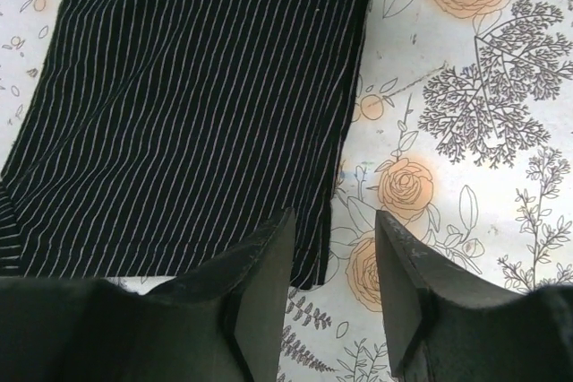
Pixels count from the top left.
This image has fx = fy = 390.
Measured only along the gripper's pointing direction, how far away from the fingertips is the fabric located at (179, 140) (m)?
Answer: approximately 0.06 m
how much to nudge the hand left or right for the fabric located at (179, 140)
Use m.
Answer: 0.08 m to the left
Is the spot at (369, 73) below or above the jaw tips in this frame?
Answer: above
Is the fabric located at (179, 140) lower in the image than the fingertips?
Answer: no
